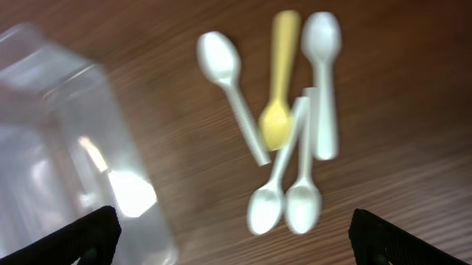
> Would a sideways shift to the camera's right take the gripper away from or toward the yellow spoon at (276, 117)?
Toward
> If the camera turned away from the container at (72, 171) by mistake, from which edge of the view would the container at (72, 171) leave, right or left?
Left
